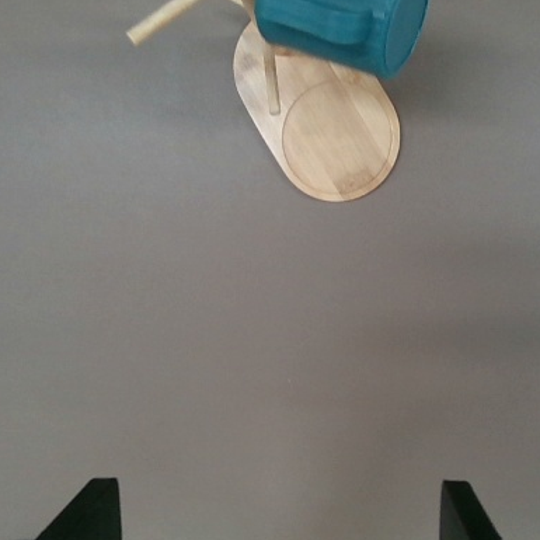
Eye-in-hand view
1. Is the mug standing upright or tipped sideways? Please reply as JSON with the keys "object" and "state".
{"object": "mug", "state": "tipped sideways"}
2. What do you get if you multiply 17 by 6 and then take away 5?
97
3. Along the approach direction, how far must the gripper still advance to reach the cup at (345, 14)? Use centimeters.
19 centimeters
4. In which lateral direction, left or right, does the cup at (345, 14) sit relative to the gripper?
Right
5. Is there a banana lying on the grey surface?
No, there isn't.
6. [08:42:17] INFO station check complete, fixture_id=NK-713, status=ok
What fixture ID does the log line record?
The log line records the fixture ID NK-713.
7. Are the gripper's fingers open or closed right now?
Open
